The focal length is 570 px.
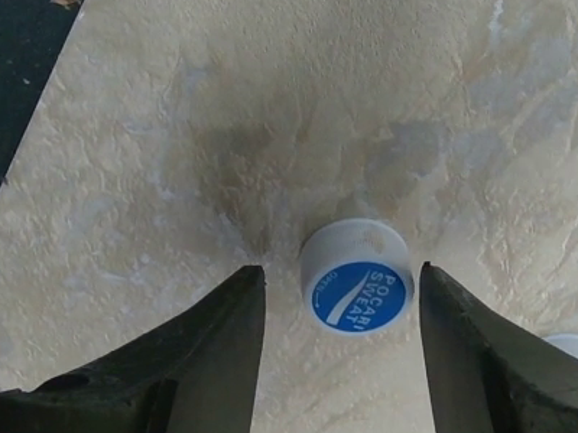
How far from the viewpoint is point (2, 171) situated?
14.5 cm

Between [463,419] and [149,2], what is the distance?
0.332ft

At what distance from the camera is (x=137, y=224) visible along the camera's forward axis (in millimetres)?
152

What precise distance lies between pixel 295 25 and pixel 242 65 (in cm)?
1.5

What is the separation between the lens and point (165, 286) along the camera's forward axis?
0.164m

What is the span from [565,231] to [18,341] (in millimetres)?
163

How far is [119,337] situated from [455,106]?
4.63 inches

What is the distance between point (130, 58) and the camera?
128 mm

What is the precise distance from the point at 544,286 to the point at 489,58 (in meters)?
0.076

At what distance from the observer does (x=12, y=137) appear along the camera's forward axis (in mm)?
139

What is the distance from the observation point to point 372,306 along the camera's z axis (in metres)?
0.147

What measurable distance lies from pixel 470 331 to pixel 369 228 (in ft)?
0.186

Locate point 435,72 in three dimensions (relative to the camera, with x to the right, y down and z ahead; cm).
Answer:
(3.4, -3.3, 12.8)

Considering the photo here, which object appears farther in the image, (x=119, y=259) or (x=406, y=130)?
(x=119, y=259)

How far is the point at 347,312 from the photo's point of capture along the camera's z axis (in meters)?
0.148

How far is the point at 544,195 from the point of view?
146 mm

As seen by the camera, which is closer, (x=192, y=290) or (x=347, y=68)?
(x=347, y=68)

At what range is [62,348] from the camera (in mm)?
178

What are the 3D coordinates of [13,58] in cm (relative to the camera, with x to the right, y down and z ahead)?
(-5.9, -3.4, 12.8)

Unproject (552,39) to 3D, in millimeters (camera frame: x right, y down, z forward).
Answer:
(60, -40, 123)

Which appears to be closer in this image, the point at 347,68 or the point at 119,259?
the point at 347,68
